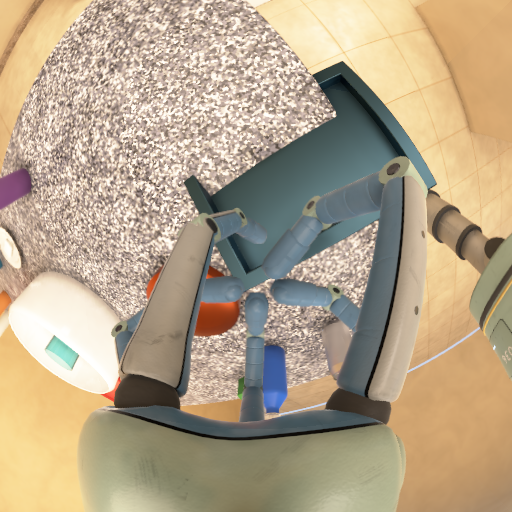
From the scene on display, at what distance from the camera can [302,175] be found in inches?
9.99

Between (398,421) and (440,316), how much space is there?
168.6 centimetres

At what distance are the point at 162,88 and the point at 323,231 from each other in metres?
0.274

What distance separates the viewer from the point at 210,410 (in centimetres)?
211.7

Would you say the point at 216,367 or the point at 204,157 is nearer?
the point at 204,157

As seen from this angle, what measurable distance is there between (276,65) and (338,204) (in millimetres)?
238

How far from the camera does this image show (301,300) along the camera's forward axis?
4.79 inches

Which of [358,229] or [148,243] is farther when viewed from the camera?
[148,243]

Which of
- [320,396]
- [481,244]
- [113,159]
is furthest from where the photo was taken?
[320,396]

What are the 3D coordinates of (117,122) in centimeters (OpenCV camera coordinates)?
(-19.7, -19.0, 23.0)

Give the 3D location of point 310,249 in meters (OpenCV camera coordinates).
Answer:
(0.061, -0.007, 0.243)

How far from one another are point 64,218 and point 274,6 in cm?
129.2

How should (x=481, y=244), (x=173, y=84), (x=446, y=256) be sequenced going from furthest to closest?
(x=446, y=256), (x=481, y=244), (x=173, y=84)

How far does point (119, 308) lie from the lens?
1.435ft

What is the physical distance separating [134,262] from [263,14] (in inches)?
49.76

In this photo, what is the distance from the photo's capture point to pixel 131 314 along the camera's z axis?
0.445 m

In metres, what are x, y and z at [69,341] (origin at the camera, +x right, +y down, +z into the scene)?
(-0.378, 0.173, 0.310)

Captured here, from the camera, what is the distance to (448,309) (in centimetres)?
170.5

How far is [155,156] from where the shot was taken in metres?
0.262

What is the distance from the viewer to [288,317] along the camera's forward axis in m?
0.424

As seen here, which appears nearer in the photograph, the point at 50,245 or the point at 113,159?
the point at 113,159

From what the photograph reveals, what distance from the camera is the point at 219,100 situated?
0.224 metres

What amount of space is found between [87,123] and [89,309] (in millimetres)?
377
